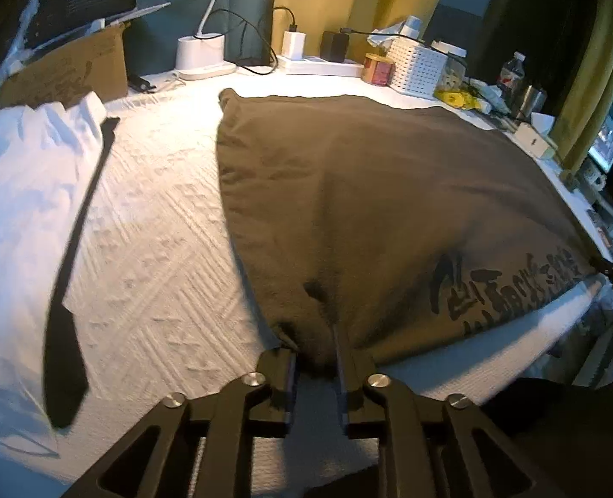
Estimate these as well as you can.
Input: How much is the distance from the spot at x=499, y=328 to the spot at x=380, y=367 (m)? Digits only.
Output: 0.105
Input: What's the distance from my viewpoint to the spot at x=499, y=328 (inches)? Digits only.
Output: 5.8
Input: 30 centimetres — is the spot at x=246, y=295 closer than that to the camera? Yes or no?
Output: yes
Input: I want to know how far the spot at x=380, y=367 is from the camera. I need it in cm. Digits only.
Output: 12.1
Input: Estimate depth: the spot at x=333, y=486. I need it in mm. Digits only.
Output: 85
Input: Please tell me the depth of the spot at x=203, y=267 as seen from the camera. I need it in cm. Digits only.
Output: 14.6
